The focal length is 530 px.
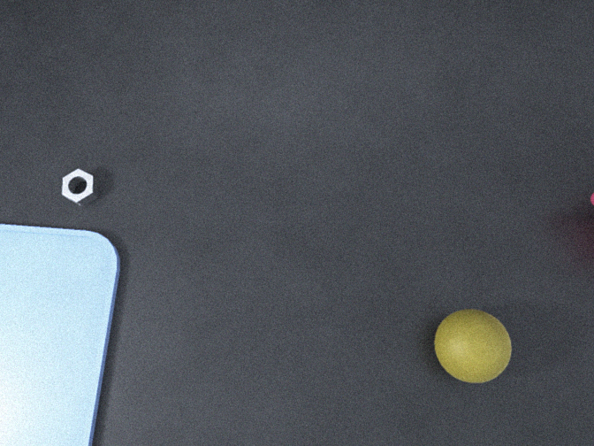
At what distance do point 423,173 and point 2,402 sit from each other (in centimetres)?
48.8

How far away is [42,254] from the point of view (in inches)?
21.74

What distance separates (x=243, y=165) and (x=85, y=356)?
25.4cm

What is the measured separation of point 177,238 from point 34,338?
0.174 m

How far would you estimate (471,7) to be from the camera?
630 mm

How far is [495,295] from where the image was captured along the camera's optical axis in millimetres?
547

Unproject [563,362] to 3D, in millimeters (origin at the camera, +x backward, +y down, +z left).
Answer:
(-530, 136, -259)

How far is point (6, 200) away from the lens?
57.0 cm

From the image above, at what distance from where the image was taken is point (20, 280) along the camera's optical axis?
0.545 m

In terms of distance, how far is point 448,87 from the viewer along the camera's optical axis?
1.983 ft

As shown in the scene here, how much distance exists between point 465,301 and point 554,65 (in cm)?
29.0

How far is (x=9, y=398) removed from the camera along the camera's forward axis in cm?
51.6

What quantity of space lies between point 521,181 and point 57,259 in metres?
0.496

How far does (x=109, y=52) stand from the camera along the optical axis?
61.5 centimetres

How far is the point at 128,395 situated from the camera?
0.520 m

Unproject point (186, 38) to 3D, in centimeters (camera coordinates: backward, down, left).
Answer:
(-62.0, -21.5, 12.9)

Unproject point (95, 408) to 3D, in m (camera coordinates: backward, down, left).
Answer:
(-0.510, 0.179, 0.195)
